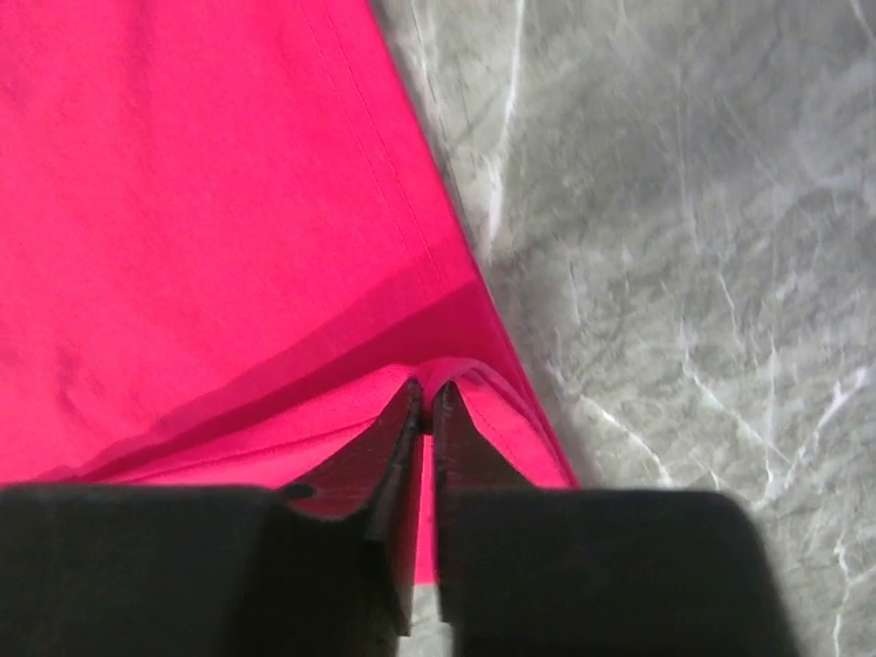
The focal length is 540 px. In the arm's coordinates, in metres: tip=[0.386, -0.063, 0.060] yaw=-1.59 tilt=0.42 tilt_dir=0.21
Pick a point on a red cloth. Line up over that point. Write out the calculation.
Red cloth: pixel (236, 260)
Where the gripper would land: (448, 319)
Offset right in the picture ~ -0.075 m
Offset up in the picture ~ 0.021 m
Picture right, in the arm's axes = (cos(yaw), sin(yaw)) = (cos(-1.59), sin(-1.59)) = (-0.019, -1.000)
Picture up, in the arm's axes = (-sin(yaw), cos(yaw)) = (1.000, -0.019)
Move = offset right * picture right + offset up * picture up = -0.075 * (-0.019, -1.000) + 0.021 * (1.000, -0.019) = (0.022, 0.075) m
Goal = tip + move = (0.386, -0.063) + (0.022, 0.075) = (0.408, 0.012) m
Length of the move = sqrt(0.022**2 + 0.075**2) = 0.078 m
Lined up already (within 0.02 m)? 0.078 >= 0.02, so no
